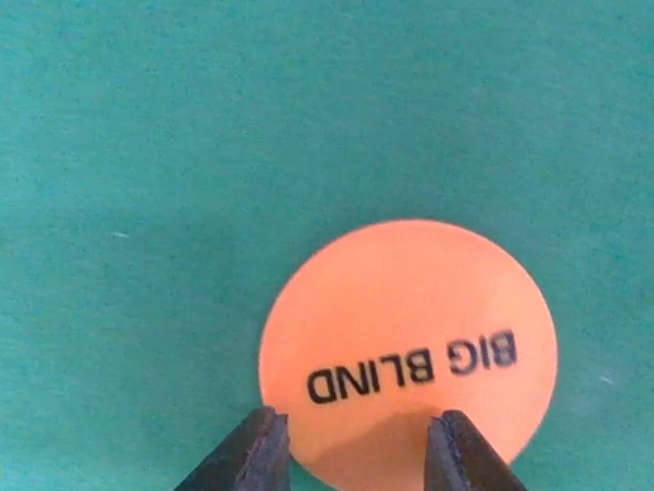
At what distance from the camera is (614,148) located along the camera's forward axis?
9.3 cm

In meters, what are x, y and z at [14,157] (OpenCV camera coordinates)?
(-0.048, -0.013, 0.091)

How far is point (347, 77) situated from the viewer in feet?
0.296

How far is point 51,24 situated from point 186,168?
0.093 ft

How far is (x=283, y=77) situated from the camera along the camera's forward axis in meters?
0.090

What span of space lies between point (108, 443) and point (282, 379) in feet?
0.104

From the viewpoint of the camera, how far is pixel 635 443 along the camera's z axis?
0.103m

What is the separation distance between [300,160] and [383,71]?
1.9 centimetres

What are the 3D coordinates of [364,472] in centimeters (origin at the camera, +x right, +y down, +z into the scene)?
(0.6, 3.8, 9.9)

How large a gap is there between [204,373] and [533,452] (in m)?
0.059

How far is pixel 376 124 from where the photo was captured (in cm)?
9.2

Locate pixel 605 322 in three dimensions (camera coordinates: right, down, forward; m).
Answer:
(0.048, 0.013, 0.099)

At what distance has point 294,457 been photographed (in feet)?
0.327

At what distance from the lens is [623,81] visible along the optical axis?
91 mm

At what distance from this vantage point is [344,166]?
3.65 inches

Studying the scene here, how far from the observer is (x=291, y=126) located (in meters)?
0.091

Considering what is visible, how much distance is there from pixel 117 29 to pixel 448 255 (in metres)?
0.061
